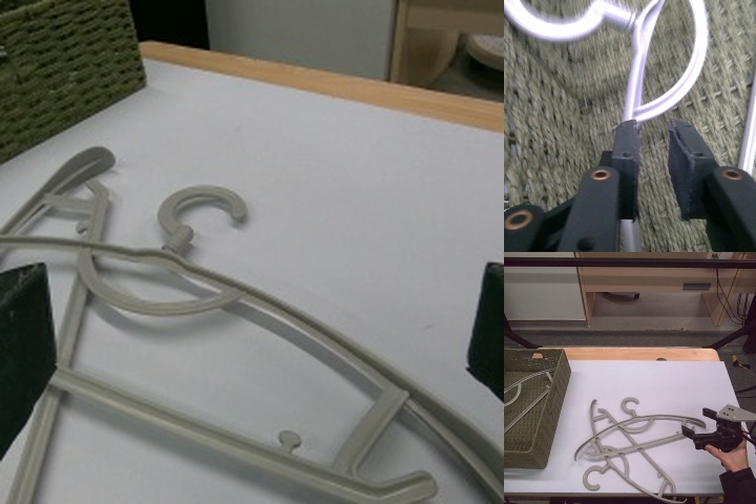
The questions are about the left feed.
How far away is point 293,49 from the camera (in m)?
1.613

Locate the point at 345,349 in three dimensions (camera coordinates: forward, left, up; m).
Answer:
(0.242, -0.048, -0.051)

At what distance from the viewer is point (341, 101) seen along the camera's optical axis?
1.507ft

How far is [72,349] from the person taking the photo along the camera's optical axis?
26.0cm

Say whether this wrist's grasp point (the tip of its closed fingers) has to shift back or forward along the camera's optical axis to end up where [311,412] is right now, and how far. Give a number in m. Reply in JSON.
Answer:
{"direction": "forward", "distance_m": 0.112}

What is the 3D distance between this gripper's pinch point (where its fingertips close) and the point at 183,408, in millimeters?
144

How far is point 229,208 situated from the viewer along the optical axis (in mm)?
346

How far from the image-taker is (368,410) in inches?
8.82

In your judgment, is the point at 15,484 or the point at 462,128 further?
the point at 462,128

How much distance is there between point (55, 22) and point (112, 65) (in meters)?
0.076

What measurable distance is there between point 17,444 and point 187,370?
93 mm

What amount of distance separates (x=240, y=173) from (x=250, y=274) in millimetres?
118

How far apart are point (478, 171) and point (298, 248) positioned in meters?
0.157

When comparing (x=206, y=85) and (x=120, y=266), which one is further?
(x=206, y=85)

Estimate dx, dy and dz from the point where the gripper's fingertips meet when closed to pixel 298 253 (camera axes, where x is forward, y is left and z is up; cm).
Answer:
(19.4, -3.0, 0.6)

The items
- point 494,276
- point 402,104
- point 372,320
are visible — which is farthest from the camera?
point 402,104

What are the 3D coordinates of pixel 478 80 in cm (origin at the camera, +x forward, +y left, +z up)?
(175.7, -84.0, 64.0)

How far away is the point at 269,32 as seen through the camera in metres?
1.615

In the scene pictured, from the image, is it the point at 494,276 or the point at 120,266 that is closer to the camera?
the point at 494,276

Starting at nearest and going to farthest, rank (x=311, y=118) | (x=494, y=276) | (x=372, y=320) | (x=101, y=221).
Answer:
(x=494, y=276)
(x=372, y=320)
(x=101, y=221)
(x=311, y=118)

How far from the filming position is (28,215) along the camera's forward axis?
35.2cm

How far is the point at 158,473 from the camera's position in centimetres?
20.7

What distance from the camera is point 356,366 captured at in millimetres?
236

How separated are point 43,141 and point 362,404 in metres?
0.404

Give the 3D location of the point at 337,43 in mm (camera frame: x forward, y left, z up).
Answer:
(1515, -277, 686)

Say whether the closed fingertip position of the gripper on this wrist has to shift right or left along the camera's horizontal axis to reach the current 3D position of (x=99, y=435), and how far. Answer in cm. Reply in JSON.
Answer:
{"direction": "left", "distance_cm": 7.7}

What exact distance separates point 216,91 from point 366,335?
353 millimetres
